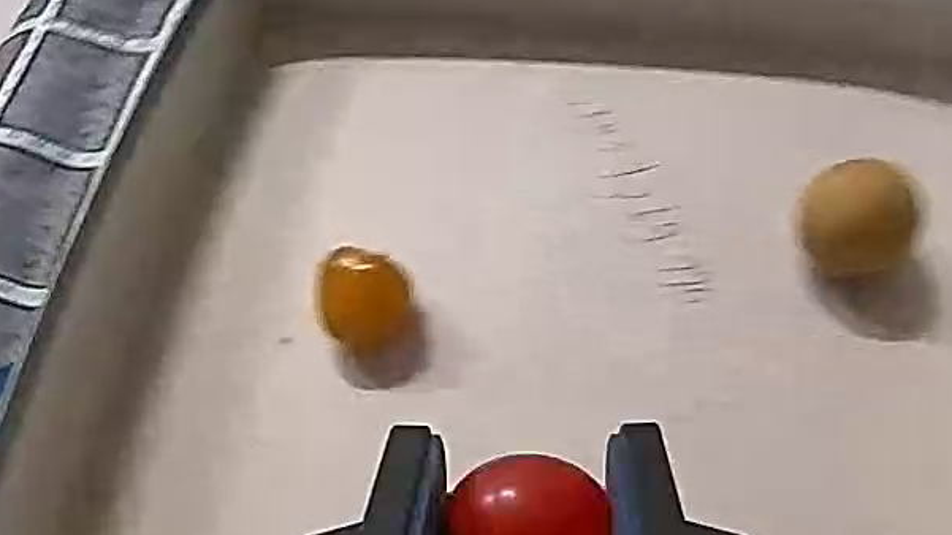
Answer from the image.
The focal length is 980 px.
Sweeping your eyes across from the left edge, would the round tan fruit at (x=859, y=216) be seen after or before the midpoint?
after
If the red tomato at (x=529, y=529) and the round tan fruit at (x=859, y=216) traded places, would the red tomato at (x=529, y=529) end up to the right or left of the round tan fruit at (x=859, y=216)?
right
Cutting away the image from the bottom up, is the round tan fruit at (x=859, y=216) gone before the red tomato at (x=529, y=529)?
no
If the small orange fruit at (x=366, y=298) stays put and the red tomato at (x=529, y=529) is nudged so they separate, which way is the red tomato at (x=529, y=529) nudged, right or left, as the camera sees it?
right
